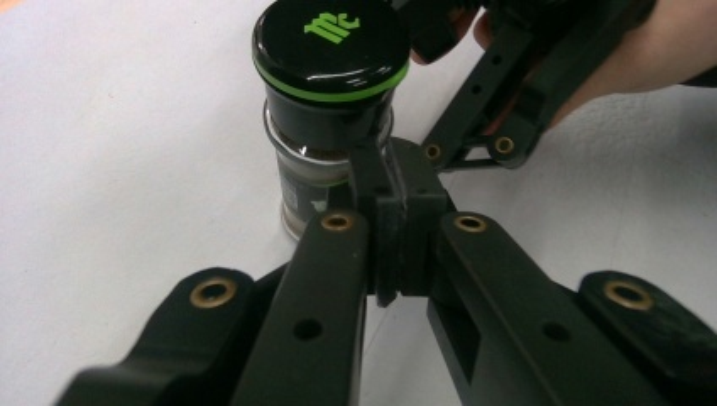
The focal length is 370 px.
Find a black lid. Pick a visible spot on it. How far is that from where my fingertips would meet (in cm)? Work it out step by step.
Where the fingertips would meet: pixel (374, 187), depth ≈ 10.8 cm
Black lid: pixel (332, 46), depth ≈ 9.0 cm
Forward = object depth - fingertip depth = 9.0 - 10.8 = -1.8 cm
Right of the fingertips ≈ -1.1 cm
Down from the fingertips ≈ -3.4 cm
Total distance = sqrt(forward^2 + right^2 + down^2) = sqrt((-1.8)^2 + (-1.1)^2 + (-3.4)^2) = 4.0 cm
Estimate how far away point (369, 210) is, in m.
0.084
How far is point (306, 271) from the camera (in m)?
0.065
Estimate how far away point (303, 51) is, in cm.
8.8
